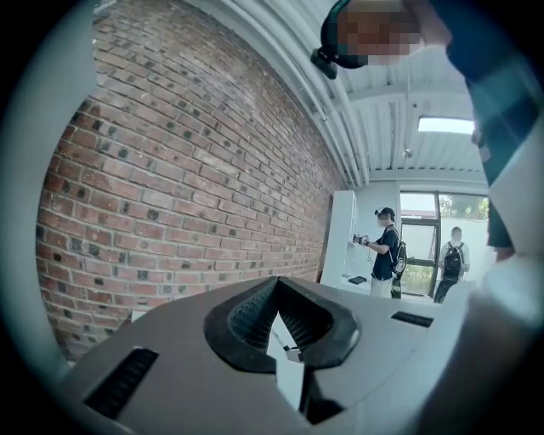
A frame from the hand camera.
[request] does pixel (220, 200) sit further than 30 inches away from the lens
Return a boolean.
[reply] false
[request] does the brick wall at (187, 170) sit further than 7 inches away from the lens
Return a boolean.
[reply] true
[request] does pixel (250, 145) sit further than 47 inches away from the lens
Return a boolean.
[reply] false
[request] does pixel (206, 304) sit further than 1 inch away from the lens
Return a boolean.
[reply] true
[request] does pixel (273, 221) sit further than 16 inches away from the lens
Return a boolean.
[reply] true
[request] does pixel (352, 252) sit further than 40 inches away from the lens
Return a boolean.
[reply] true
